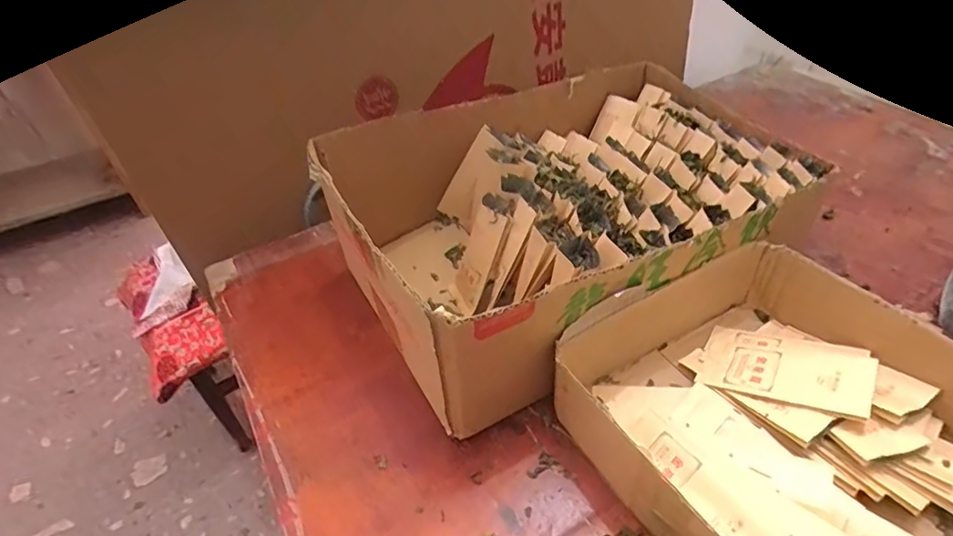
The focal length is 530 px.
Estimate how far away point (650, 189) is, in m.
0.420
